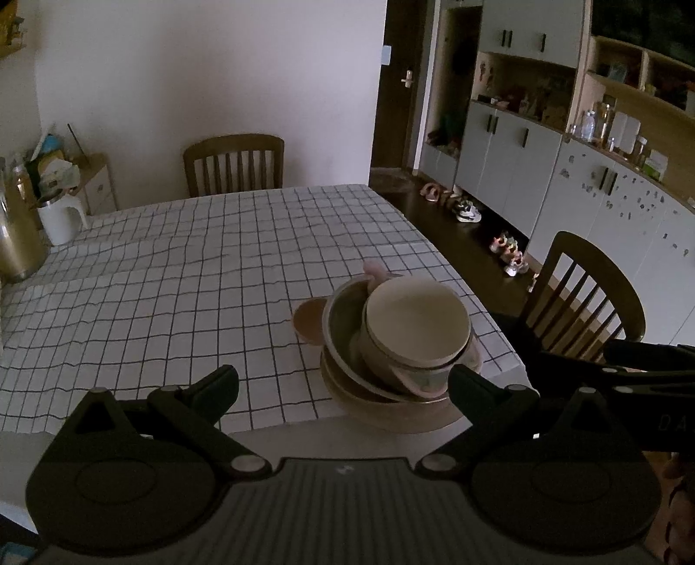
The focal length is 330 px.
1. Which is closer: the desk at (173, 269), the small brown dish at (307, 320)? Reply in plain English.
The small brown dish is in front.
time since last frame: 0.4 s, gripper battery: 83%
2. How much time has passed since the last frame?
0.4 s
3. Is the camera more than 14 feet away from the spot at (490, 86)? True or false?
False.
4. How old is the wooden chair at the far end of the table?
I can't tell the chair's age from the photo.
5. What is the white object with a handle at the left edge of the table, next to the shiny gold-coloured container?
It looks like a white pitcher or kettle.
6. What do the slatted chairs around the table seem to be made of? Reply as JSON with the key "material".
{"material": "wood"}
